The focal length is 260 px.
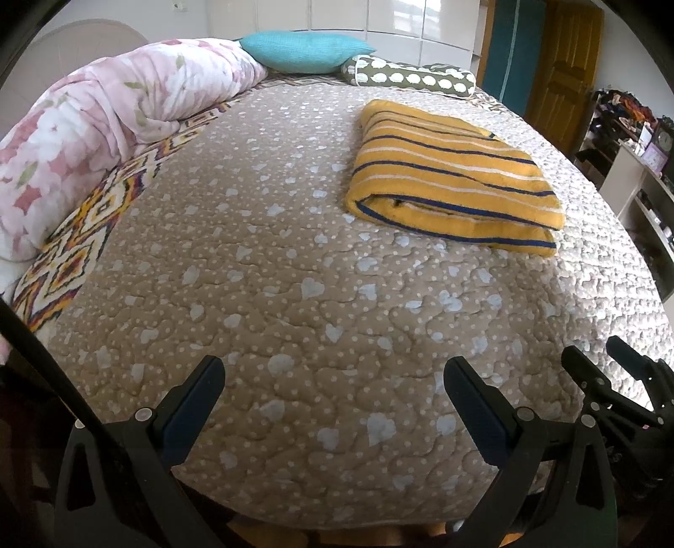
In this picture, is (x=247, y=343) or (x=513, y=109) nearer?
(x=247, y=343)

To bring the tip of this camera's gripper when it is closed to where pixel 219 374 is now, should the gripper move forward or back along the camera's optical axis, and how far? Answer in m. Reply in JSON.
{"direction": "back", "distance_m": 0.030}

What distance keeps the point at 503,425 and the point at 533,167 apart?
26.9 centimetres

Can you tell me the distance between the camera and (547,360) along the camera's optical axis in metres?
0.14

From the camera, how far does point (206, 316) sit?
15.5 centimetres

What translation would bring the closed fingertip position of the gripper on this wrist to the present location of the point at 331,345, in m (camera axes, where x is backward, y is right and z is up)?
(-0.018, -0.002, -0.001)

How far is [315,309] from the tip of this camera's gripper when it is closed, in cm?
4.0

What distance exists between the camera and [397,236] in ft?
0.68

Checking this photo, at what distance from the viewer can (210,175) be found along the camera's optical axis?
27.2cm

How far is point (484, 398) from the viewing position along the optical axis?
0.243ft

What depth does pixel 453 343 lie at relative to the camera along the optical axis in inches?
5.88

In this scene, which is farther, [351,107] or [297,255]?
[351,107]

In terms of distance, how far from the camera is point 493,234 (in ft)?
0.63

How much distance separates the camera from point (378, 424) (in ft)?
0.40

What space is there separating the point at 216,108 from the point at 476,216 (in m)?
0.68

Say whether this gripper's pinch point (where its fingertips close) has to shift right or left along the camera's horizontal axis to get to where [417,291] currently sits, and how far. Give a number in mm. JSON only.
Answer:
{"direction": "right", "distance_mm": 56}

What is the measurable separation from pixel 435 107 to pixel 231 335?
61.5 cm

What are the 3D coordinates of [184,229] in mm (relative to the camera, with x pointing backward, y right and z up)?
(-212, -143, 51)

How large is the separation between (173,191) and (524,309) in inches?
14.84

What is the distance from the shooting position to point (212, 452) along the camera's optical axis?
0.11 meters

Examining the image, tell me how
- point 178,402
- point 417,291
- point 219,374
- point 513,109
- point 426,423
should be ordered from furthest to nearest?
point 513,109
point 417,291
point 426,423
point 219,374
point 178,402

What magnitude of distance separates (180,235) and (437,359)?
0.23 metres

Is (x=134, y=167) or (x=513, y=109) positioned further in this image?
(x=513, y=109)

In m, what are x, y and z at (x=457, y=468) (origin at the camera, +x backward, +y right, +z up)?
(-0.107, 0.068, -0.104)

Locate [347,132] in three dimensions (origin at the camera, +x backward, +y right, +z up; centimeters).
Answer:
(-34.7, 1.7, 23.0)

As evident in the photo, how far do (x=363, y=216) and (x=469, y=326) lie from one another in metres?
0.12

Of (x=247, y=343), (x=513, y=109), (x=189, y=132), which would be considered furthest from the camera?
(x=513, y=109)
